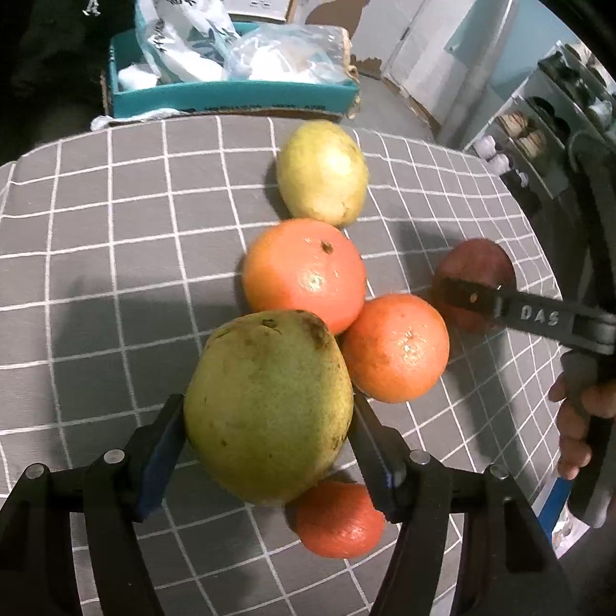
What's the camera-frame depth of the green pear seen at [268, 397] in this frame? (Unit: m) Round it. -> about 0.08 meters
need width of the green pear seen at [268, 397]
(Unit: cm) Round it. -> about 5 centimeters
